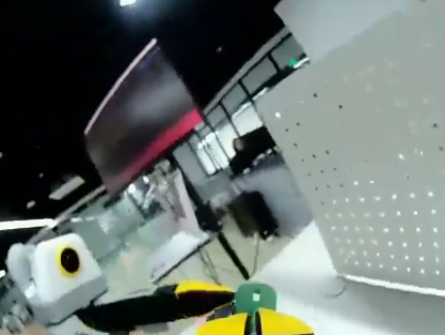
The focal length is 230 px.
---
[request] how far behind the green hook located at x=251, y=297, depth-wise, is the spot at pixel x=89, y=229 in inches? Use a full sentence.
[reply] The extra depth of the spot at pixel x=89, y=229 over the green hook located at x=251, y=297 is 181.8 inches.
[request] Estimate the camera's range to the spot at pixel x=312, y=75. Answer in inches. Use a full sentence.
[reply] In this image, the depth of the spot at pixel x=312, y=75 is roughly 9.8 inches.
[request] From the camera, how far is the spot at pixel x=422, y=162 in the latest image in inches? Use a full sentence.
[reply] From the lens, the spot at pixel x=422, y=162 in the latest image is about 6.8 inches away.
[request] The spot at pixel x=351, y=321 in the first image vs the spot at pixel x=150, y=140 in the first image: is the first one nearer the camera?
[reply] Yes.
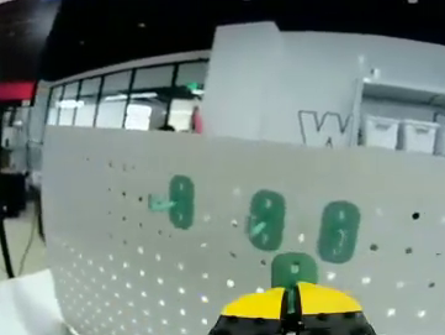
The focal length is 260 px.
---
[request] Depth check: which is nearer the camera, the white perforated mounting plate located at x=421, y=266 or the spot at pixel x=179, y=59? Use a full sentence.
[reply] Comparing the white perforated mounting plate located at x=421, y=266 with the spot at pixel x=179, y=59, the nearer to the camera is the white perforated mounting plate located at x=421, y=266.
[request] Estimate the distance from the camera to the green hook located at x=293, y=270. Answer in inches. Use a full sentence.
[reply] From the lens, the green hook located at x=293, y=270 is about 4.8 inches away.
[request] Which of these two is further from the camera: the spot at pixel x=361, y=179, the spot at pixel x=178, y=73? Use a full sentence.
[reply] Between the spot at pixel x=361, y=179 and the spot at pixel x=178, y=73, the object deeper in the scene is the spot at pixel x=178, y=73.
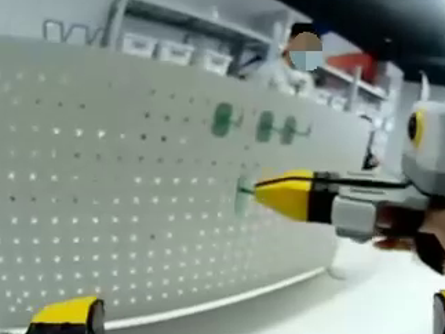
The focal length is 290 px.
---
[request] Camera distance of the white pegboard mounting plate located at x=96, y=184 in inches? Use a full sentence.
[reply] The image puts the white pegboard mounting plate located at x=96, y=184 at a depth of 12.5 inches.
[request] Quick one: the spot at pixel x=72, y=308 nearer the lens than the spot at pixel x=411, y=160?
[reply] Yes.
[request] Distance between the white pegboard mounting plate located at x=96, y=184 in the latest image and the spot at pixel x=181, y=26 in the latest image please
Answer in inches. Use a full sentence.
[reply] The estimated distance from the spot at pixel x=181, y=26 in the latest image to the white pegboard mounting plate located at x=96, y=184 in the latest image is 105.8 inches.
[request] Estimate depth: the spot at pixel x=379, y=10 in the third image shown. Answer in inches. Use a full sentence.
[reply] Relative to the camera, the spot at pixel x=379, y=10 in the third image shown sits at a depth of 112.5 inches.
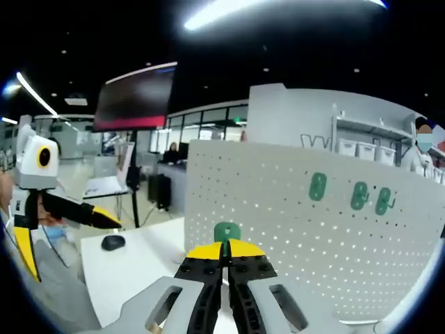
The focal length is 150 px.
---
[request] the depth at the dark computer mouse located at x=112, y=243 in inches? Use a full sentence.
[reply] The dark computer mouse located at x=112, y=243 has a depth from the camera of 13.8 inches.
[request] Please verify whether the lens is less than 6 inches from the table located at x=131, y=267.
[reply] No.
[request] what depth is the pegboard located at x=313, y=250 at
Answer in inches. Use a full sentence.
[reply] In camera coordinates, the pegboard located at x=313, y=250 has a depth of 7.9 inches.
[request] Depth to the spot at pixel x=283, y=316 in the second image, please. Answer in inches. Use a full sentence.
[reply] From the lens, the spot at pixel x=283, y=316 in the second image is about 3.2 inches away.
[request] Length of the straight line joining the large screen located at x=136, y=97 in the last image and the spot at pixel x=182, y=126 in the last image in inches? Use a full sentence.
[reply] The segment joining the large screen located at x=136, y=97 in the last image and the spot at pixel x=182, y=126 in the last image has a length of 196.3 inches.
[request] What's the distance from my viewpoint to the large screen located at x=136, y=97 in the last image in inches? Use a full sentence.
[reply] The large screen located at x=136, y=97 in the last image is at a depth of 22.6 inches.
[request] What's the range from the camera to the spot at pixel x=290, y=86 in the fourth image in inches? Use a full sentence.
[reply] The depth at the spot at pixel x=290, y=86 in the fourth image is 93.8 inches.
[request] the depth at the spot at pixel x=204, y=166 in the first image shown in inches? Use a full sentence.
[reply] In camera coordinates, the spot at pixel x=204, y=166 in the first image shown has a depth of 231.3 inches.
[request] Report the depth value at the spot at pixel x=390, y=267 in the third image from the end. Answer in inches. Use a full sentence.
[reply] The estimated depth of the spot at pixel x=390, y=267 in the third image from the end from the camera is 5.7 inches.
